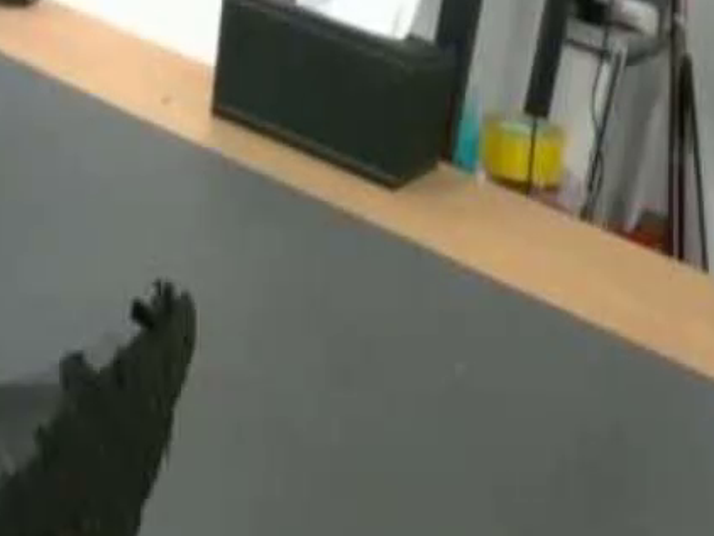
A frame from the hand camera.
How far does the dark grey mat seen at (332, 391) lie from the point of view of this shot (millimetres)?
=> approximately 458 millimetres
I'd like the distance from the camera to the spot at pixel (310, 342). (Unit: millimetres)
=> approximately 501 millimetres
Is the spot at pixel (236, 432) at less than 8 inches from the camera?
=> no
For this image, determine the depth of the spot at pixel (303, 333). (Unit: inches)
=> approximately 20.0 inches
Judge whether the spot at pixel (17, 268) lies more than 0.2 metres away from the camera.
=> yes
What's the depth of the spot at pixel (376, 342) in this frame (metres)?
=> approximately 0.516 metres
